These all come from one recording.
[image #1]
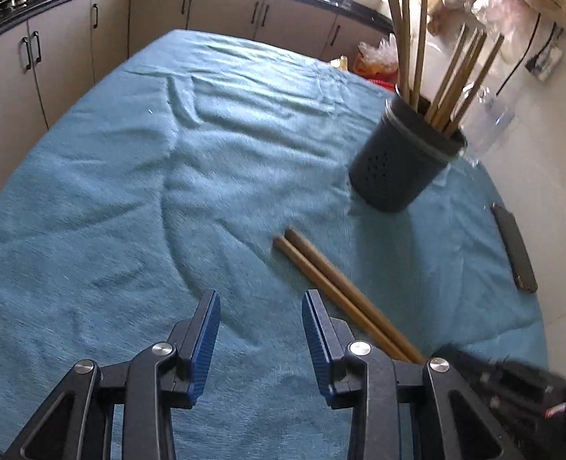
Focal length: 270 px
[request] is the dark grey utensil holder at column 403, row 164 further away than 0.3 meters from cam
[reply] No
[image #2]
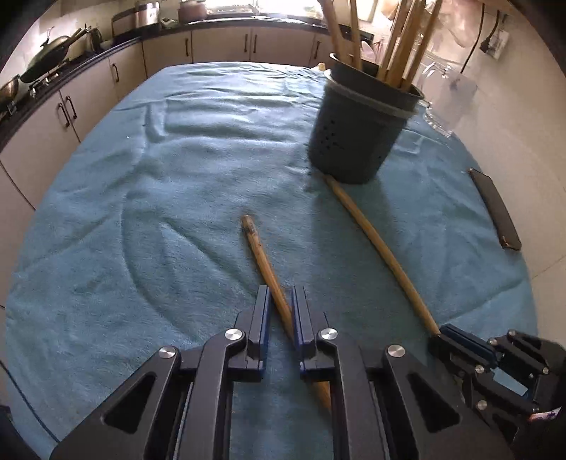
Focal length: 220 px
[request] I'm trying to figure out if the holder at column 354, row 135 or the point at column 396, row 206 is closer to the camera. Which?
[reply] The holder at column 354, row 135
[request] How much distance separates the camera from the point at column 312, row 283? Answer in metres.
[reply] 0.137 meters
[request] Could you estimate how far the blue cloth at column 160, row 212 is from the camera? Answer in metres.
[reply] 0.146 meters
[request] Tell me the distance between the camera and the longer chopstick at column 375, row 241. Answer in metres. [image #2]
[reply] 0.156 meters
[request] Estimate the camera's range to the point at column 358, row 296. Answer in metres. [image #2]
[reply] 0.136 meters
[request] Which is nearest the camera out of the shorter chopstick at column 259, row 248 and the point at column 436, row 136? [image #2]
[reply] The shorter chopstick at column 259, row 248
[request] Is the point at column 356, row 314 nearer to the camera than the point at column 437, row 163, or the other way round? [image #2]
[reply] The point at column 356, row 314
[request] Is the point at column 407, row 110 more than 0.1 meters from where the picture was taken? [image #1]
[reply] Yes
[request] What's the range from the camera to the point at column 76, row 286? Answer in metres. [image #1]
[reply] 0.125 meters
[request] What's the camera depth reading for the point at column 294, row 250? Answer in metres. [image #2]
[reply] 0.147 meters
